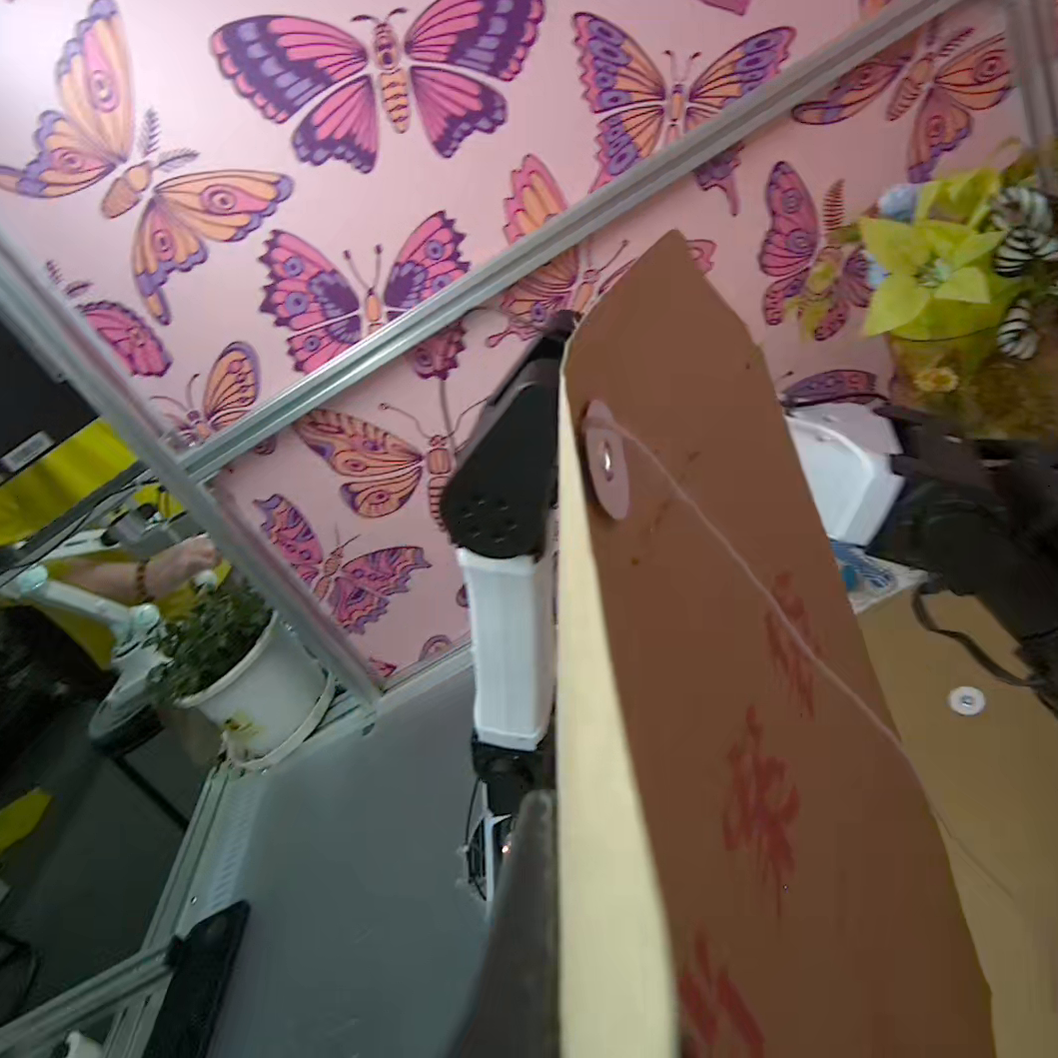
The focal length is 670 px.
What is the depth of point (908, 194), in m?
0.684
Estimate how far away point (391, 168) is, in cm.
69.6
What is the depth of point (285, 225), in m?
0.704
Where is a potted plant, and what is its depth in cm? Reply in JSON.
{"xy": [238, 671], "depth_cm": 86.9}
